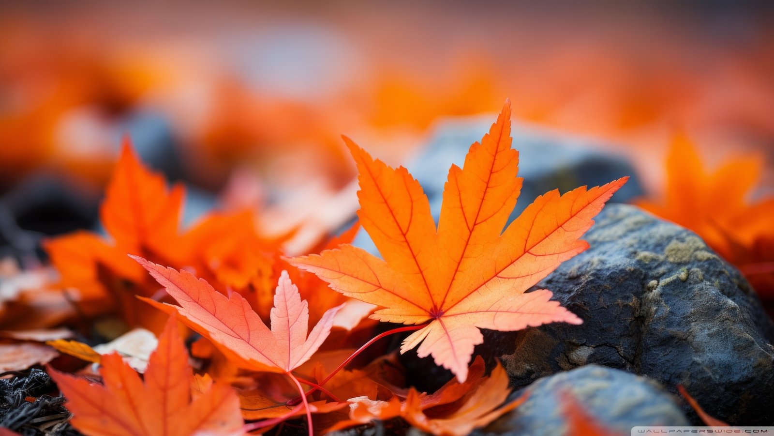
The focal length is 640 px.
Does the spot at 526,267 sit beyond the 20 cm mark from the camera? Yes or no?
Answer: no
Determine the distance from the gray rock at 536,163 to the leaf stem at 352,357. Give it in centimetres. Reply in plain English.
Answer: approx 10.5 cm
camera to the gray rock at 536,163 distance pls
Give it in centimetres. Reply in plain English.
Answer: Estimated at 20.7 cm.
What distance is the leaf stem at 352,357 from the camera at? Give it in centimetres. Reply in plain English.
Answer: 13.1 cm from the camera.
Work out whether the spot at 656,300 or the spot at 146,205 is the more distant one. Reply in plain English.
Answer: The spot at 146,205, it's more distant.
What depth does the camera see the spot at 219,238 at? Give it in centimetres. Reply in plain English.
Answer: Depth: 20.3 cm.
